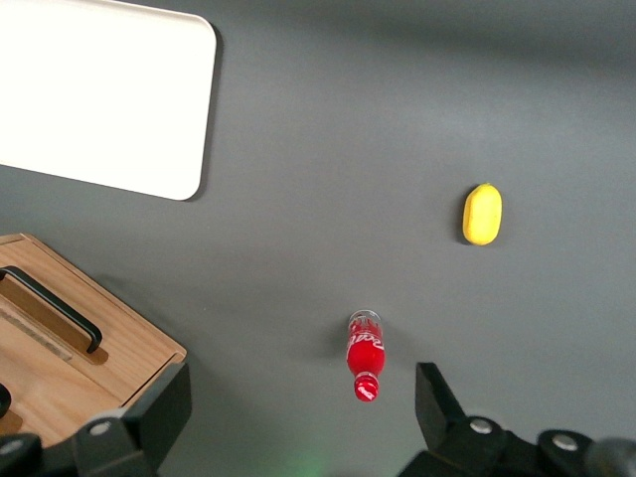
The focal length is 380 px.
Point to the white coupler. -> not found
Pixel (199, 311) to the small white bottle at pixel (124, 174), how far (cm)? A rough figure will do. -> no small white bottle in this image
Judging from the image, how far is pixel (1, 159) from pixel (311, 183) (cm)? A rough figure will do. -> 50
